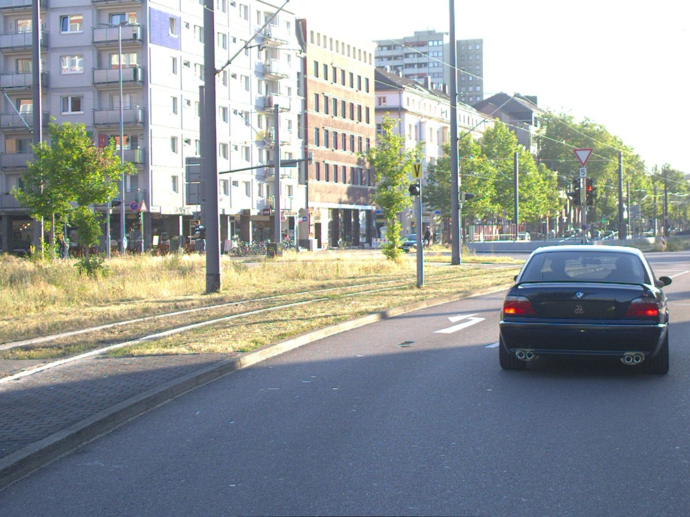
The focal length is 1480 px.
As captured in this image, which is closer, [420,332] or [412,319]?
[420,332]

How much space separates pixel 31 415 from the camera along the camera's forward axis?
465 inches

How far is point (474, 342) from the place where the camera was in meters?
20.8

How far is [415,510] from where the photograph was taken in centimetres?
835

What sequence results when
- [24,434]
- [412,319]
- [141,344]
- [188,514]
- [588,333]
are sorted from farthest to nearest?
[412,319]
[141,344]
[588,333]
[24,434]
[188,514]

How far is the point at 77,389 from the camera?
1404cm

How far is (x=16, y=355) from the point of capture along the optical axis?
18.4 metres

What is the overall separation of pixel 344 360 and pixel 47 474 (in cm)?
881

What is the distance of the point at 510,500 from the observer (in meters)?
8.59

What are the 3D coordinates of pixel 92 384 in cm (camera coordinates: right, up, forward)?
(-247, -123, 1452)

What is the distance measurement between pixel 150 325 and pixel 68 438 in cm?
1396

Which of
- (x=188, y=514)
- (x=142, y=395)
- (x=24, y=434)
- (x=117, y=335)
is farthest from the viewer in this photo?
(x=117, y=335)

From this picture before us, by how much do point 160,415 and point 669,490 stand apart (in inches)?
188

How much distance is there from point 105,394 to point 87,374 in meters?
2.49

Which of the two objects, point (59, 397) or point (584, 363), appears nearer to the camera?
point (59, 397)

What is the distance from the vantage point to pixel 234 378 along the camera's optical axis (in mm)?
15287

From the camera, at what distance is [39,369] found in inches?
650

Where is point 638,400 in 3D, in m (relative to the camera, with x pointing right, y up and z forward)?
(2.78, -1.34, 13.95)

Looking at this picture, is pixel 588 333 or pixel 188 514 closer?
pixel 188 514

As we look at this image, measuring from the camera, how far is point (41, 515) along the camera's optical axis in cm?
798

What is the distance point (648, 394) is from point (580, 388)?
0.74 metres

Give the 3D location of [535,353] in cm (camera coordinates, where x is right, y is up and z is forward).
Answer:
(195, -97, 1514)

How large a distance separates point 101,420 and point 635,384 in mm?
6445
